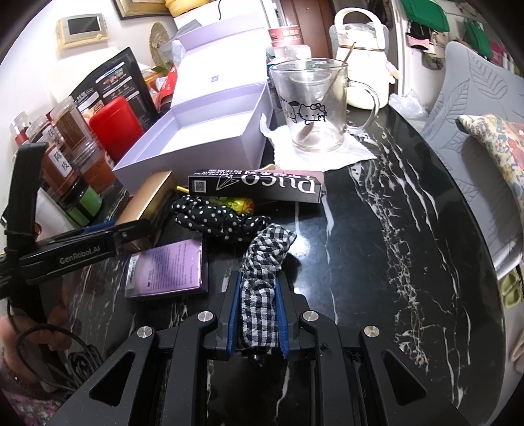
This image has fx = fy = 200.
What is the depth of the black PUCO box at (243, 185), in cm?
17.5
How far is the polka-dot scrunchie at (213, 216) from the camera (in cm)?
16.9
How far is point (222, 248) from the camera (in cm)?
18.1
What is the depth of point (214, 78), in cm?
33.7
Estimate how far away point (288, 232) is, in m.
0.13
